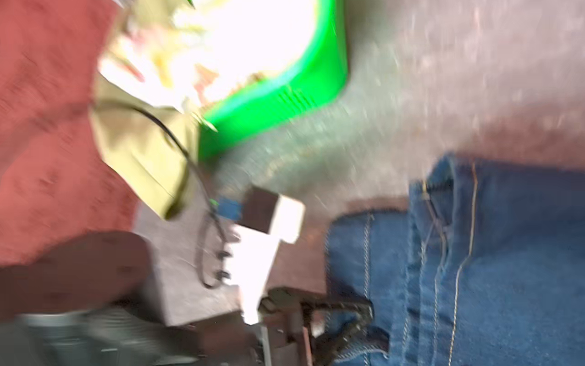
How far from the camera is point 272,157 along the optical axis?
422 mm

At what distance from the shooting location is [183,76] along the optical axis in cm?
46.3

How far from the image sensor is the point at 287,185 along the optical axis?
389mm

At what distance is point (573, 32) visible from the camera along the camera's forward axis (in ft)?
0.753

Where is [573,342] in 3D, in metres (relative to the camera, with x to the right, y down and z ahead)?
(0.172, 0.091, 0.157)

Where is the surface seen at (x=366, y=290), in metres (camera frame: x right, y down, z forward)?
(0.067, 0.091, 0.265)

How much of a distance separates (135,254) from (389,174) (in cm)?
22.3

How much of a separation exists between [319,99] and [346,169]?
0.085 metres

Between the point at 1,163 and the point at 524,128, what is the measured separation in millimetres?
680

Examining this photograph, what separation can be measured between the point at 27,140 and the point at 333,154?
19.25 inches

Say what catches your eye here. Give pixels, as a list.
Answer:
- green basket [320, 61]

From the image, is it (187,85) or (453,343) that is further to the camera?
(187,85)

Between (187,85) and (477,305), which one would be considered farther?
(187,85)

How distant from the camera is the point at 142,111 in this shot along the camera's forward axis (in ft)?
1.585

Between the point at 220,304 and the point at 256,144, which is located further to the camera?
the point at 256,144

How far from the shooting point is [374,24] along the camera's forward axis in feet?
1.220

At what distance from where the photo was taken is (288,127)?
16.47 inches

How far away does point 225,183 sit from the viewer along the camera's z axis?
46.9 cm
